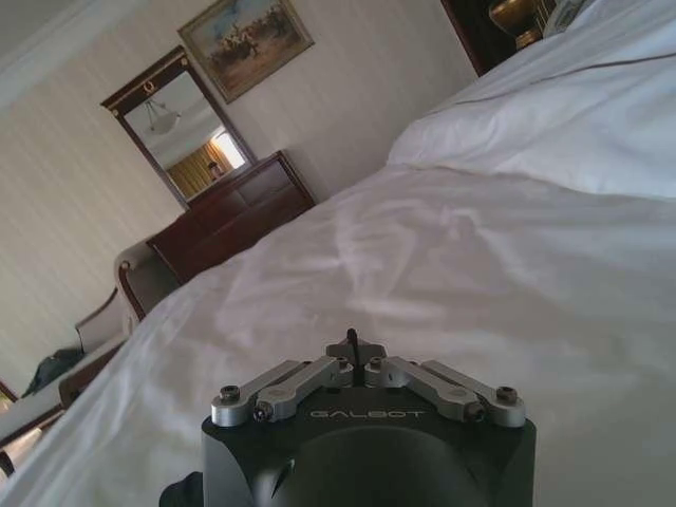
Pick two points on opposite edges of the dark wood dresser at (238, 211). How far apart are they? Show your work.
Actual span ≈ 113.4 cm
Opposite edges: (164, 260), (295, 175)
Span in pixels = √((295 - 164)² + (260 - 175)²) = 156 px
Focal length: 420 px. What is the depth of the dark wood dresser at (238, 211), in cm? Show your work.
Depth = focal length · actual span / span in pixels = 420 · 113.4 / 156 = 305.3 cm
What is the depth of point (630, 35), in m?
0.509
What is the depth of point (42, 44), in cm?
294.5
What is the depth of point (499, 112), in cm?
66.6
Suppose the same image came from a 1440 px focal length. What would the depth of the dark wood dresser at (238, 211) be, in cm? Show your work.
Depth = focal length · actual span / span in pixels = 1440 · 113.4 / 156 = 1046.8 cm
